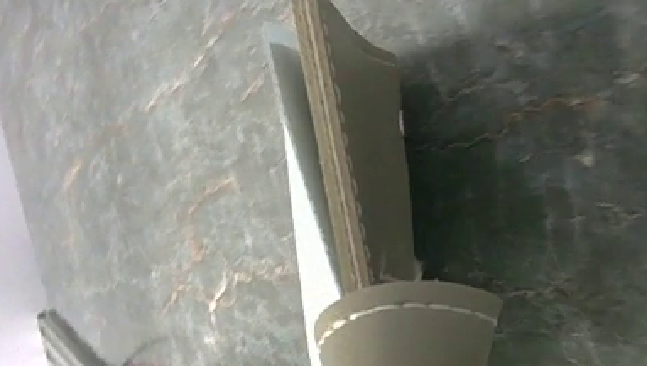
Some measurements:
the spot at (26, 349) depth beyond the spot at (428, 209) (m) ... 0.668
the spot at (441, 274) z-depth (m) ... 0.188
the spot at (511, 19) depth (m) ... 0.152
nearest to cam (the spot at (566, 344)|the spot at (223, 66)) ... spot at (566, 344)
direct distance the spot at (511, 19)–the spot at (428, 209) (m) ... 0.055
